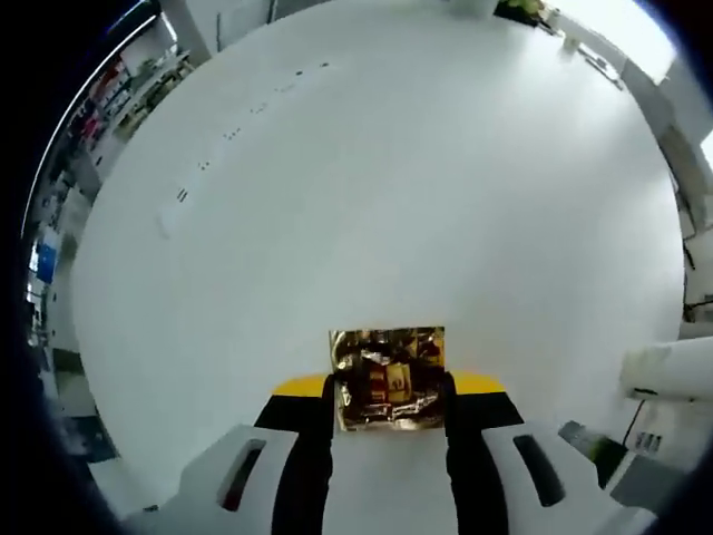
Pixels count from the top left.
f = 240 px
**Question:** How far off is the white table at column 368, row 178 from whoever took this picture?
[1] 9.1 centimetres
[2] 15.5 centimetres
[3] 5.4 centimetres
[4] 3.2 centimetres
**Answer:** [2] 15.5 centimetres

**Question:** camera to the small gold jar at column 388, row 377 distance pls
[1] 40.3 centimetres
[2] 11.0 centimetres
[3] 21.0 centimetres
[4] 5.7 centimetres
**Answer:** [2] 11.0 centimetres

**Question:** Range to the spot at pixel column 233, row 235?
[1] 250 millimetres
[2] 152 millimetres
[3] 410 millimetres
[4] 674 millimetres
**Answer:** [2] 152 millimetres

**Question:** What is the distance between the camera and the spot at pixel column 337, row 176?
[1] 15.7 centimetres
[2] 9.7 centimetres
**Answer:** [1] 15.7 centimetres

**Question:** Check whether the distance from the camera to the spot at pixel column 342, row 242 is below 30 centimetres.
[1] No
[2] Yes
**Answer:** [2] Yes

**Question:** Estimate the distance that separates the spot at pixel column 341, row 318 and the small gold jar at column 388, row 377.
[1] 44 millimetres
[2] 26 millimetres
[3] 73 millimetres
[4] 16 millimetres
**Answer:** [1] 44 millimetres

